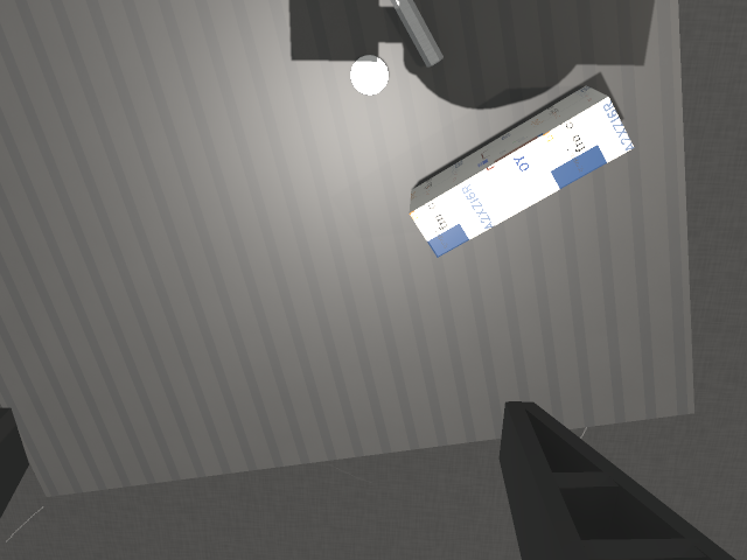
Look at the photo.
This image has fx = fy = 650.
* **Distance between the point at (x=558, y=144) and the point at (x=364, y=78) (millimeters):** 100
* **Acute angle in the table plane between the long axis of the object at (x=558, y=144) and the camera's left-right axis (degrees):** 33
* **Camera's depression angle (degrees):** 67
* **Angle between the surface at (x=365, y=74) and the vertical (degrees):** 90
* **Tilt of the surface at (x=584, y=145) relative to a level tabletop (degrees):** 0
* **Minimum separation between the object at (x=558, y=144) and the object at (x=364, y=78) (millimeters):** 50
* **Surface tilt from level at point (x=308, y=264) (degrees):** 0
